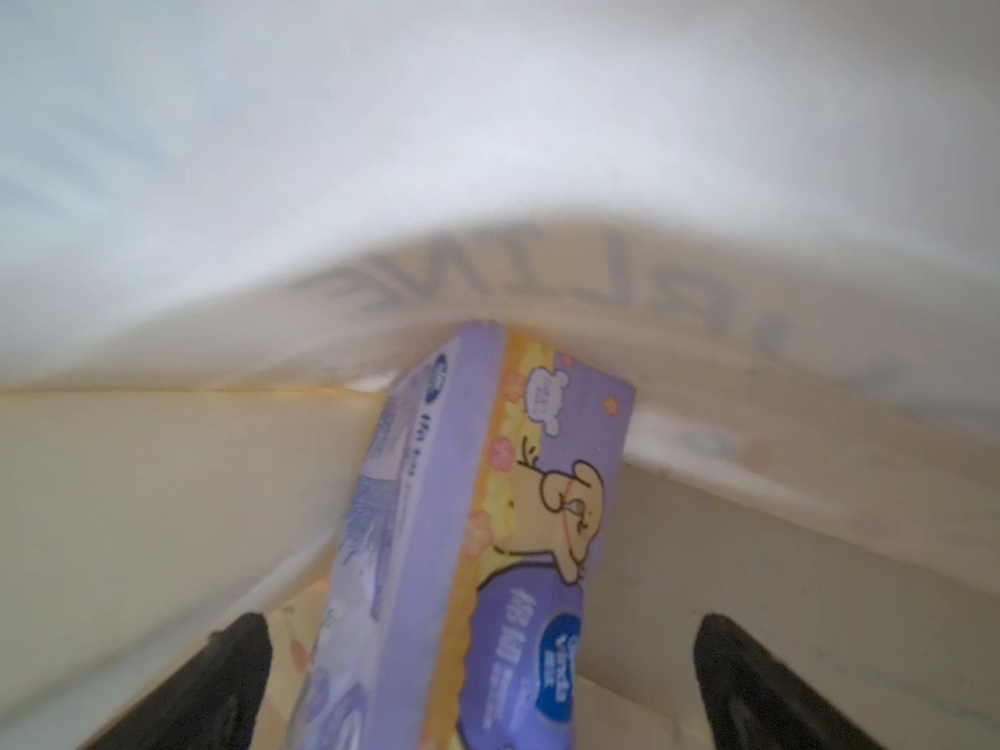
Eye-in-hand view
fingertips—the lilac pack seen at column 477, row 532 distance in m?

0.020 m

